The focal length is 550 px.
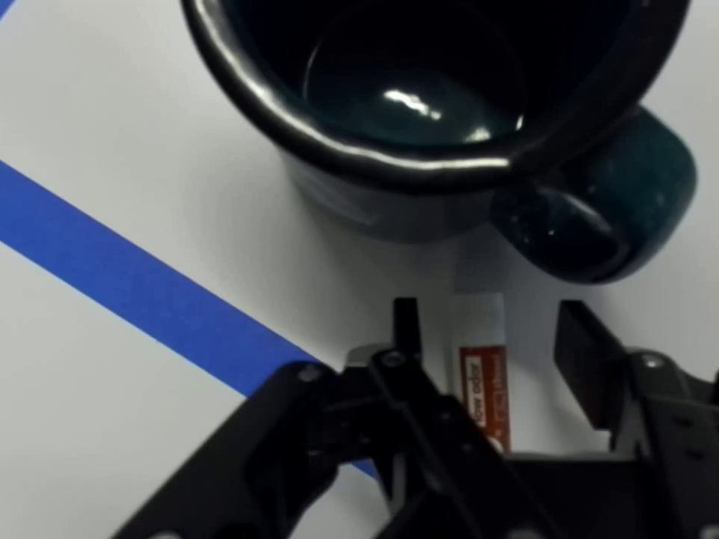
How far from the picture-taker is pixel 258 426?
10.2cm

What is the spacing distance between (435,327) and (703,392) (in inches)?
3.56

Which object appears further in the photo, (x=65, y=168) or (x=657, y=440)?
(x=65, y=168)

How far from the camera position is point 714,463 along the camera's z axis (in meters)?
0.083

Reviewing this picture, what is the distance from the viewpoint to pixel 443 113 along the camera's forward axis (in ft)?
0.636

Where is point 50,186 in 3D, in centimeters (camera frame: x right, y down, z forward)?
(-11.1, -3.0, 20.4)

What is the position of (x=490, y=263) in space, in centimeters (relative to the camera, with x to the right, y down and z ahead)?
(4.7, -0.2, 19.4)

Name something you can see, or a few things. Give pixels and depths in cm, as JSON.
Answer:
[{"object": "marker", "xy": [481, 388], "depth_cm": 18.7}]

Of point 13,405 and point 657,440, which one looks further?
point 13,405

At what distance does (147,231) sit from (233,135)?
47 mm

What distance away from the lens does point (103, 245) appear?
0.662ft

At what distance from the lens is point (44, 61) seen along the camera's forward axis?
0.683 feet

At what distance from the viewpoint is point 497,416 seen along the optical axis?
186 millimetres

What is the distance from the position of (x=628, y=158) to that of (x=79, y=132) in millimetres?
185

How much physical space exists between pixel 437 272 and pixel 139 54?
136mm

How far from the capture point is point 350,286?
0.643 ft

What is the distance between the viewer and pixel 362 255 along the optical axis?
19.7cm

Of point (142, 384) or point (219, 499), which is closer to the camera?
point (219, 499)
